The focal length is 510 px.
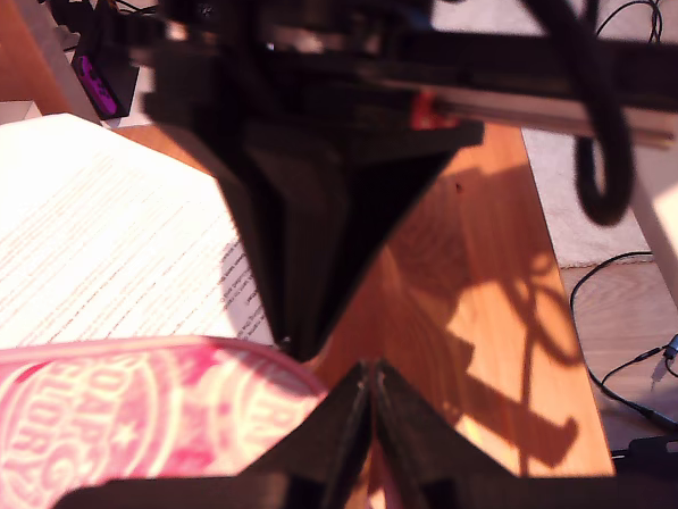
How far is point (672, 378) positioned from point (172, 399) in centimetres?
106.5

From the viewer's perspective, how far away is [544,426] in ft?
0.68

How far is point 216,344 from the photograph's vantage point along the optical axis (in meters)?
0.14

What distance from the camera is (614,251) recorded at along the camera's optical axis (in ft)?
3.64

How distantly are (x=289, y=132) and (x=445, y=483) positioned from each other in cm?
7.9

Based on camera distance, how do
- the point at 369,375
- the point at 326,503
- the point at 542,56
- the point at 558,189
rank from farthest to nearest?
the point at 558,189 → the point at 369,375 → the point at 542,56 → the point at 326,503

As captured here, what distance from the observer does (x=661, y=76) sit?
0.09 meters

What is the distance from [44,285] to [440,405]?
22.2 cm

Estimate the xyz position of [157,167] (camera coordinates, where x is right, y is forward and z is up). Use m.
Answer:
(-0.115, 0.331, 0.055)

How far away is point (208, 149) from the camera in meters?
0.13

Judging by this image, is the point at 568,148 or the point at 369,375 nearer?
the point at 369,375

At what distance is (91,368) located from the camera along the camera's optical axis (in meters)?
0.14

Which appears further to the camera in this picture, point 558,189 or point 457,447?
point 558,189

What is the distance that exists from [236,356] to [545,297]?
0.16 m

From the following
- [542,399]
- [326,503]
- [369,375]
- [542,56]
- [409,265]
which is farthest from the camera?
[409,265]

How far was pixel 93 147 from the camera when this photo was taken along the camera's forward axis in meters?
0.35

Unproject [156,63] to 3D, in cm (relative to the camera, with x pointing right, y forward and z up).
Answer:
(-4.8, 13.9, 5.0)

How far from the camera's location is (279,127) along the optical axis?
0.12m

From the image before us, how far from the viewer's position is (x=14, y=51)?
0.41 meters

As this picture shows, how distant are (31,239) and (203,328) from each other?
0.440ft

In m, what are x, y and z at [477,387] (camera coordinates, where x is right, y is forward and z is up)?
(0.060, 0.221, -0.058)

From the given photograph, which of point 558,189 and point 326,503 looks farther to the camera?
point 558,189
